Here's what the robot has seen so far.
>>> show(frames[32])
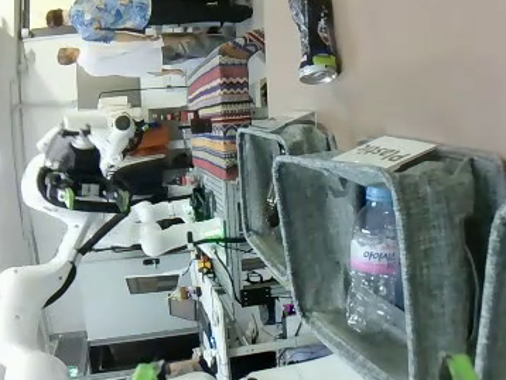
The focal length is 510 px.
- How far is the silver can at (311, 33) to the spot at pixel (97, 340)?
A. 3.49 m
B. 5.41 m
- B
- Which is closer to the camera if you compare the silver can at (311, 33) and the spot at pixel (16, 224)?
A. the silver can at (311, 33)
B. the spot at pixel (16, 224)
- A
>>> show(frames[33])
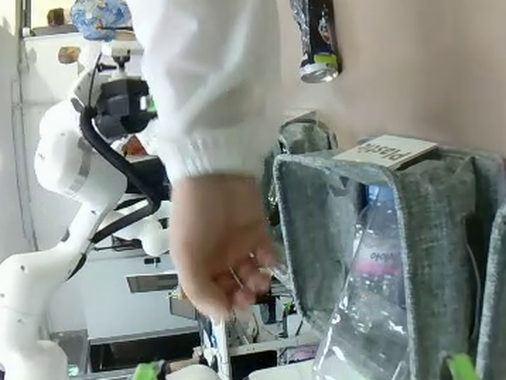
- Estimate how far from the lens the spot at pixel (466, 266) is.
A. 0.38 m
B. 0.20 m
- A
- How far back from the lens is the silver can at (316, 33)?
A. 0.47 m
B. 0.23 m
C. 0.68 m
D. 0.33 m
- C
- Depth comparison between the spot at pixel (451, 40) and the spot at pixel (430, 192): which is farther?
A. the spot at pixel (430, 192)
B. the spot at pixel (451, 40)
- B
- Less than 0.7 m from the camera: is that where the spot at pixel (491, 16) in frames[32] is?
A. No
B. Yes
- B
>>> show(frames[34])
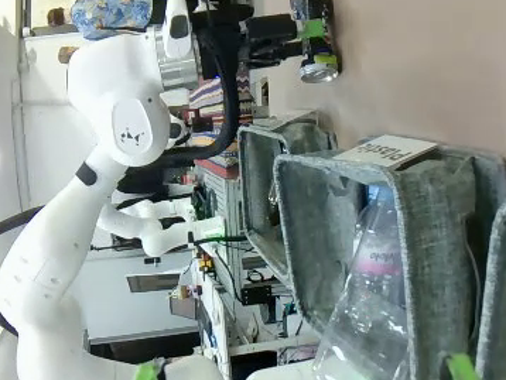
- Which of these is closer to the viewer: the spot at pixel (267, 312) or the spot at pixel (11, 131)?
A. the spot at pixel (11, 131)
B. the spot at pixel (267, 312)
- B
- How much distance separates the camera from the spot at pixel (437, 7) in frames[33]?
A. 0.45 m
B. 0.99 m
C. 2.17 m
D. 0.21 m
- A
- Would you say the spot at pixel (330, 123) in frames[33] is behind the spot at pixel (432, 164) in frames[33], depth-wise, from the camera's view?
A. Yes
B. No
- A
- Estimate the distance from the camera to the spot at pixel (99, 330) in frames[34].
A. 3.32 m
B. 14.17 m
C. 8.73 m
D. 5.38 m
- D
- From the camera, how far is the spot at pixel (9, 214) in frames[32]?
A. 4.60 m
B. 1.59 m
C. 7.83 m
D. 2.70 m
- A
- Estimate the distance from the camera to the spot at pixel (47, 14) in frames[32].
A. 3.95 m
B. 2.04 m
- A
